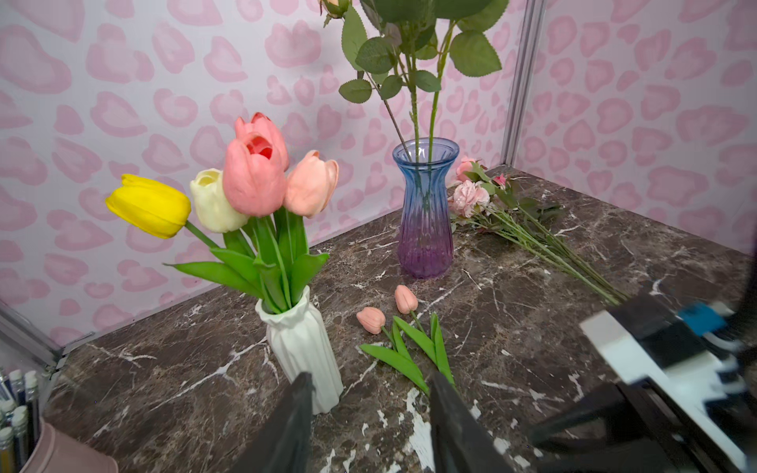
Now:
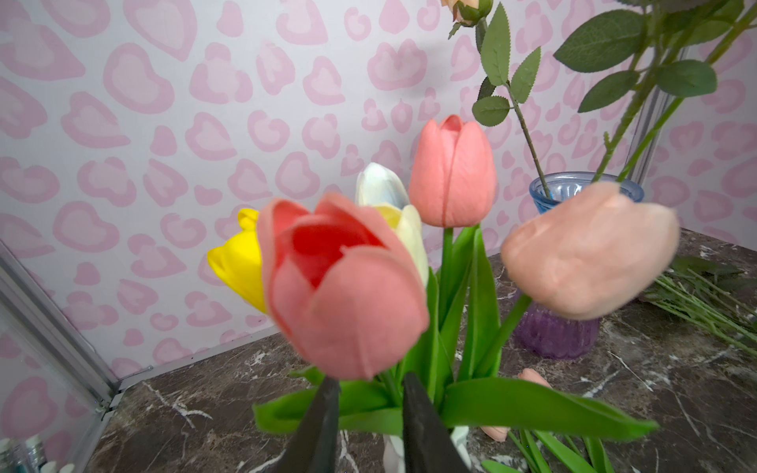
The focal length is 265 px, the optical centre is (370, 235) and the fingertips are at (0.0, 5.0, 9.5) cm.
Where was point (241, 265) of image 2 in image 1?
[128, 207]
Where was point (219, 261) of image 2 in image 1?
[112, 204]
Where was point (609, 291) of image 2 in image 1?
[314, 202]
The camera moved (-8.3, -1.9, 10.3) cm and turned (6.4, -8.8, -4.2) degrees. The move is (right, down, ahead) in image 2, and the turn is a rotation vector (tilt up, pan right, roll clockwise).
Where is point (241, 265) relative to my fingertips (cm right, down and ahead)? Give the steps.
In image 1: (128, 207)
Lens distortion: small
Without the rotation = (128, 207) rotated by (-6.4, 8.8, 4.2) degrees = (197, 224)
Shift in x = 197 - 241 = -44 px
Pixels from centre = 197 - 370 = -173 px
Depth = (focal length × move right - pixels from centre × move ahead) / shift = (265 × (-8.3) - (-173) × 10.3) / (-44) = (-2199.5 - (-1781.9)) / (-44) = -417.6 / (-44) = 9.5 cm
Right of the camera = (x - centre x) × depth / focal length = (241 - 370) × 9.5 / 265 = -4.6 cm
Down from the camera = (y - centre y) × depth / focal length = (265 - 235) × 9.5 / 265 = 1.1 cm
Offset = (right, down, depth) - fingertips = (-4.6, 1.1, 9.5) - (0.0, 5.0, 9.5) = (-4.6, -3.9, 0.0) cm
Between the fingers? no
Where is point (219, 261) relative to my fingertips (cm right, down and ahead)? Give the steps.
In image 1: (112, 204)
Lens distortion: small, but non-square pixels can throw off triangulation
Estimated depth ≈ 9.1 cm
Right of the camera = (x - centre x) × depth / focal length = (219 - 370) × 9.1 / 265 = -5.2 cm
Down from the camera = (y - centre y) × depth / focal length = (261 - 235) × 9.1 / 265 = 0.9 cm
Offset = (right, down, depth) - fingertips = (-5.2, 0.9, 9.1) - (0.0, 5.0, 9.5) = (-5.2, -4.1, -0.4) cm
Between the fingers? no
